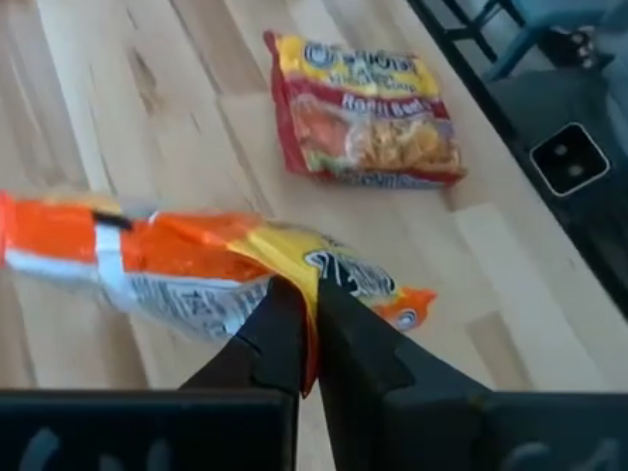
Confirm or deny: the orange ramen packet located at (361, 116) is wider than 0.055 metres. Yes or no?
yes

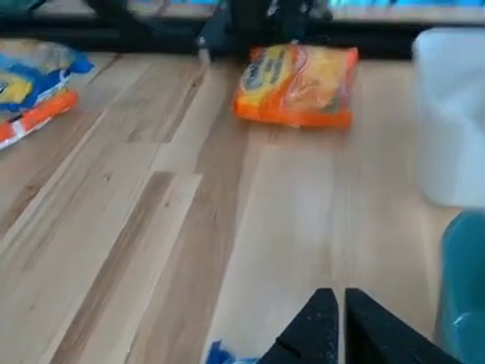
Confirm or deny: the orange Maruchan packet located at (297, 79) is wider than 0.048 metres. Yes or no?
yes

